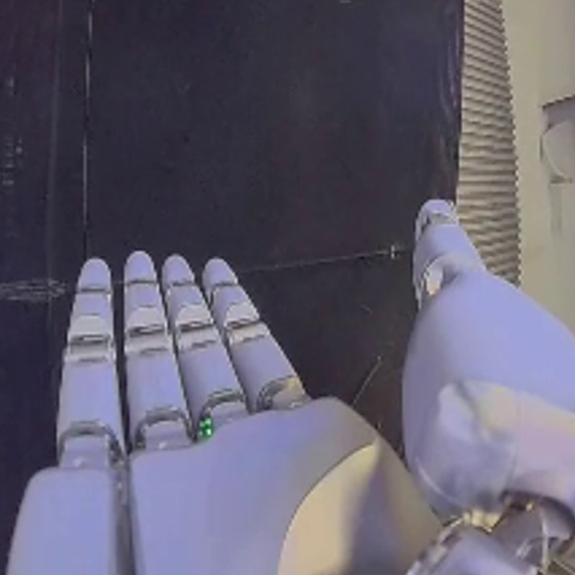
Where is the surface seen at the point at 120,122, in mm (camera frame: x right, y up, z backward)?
(-365, 267, -697)

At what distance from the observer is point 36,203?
2.146 feet

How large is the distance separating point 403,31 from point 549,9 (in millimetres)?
1275

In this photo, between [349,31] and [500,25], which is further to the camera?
[500,25]

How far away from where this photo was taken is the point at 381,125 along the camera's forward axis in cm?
95.6

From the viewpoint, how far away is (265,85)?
2.643 feet

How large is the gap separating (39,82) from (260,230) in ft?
1.866

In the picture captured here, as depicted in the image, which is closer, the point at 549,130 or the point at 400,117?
the point at 400,117

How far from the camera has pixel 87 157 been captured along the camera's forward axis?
68.3 cm

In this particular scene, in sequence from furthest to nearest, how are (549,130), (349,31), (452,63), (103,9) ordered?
(549,130), (452,63), (349,31), (103,9)

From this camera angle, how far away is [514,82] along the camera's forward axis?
129.6cm

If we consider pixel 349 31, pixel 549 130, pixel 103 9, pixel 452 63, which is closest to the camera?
pixel 103 9

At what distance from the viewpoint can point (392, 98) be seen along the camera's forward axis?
957 mm

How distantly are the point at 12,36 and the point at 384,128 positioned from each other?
95.2 cm

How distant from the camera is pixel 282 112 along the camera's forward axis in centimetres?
83.3

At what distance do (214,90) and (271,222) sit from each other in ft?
0.939

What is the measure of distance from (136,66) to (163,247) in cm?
32.4

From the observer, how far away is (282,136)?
0.846 meters

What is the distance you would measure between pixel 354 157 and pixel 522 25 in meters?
1.217

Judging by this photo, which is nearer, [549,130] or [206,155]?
[206,155]

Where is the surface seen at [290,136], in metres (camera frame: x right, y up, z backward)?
(0.005, 0.295, -0.854)

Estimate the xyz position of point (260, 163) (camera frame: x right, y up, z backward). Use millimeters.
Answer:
(-66, 234, -836)

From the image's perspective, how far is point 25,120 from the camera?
0.606m
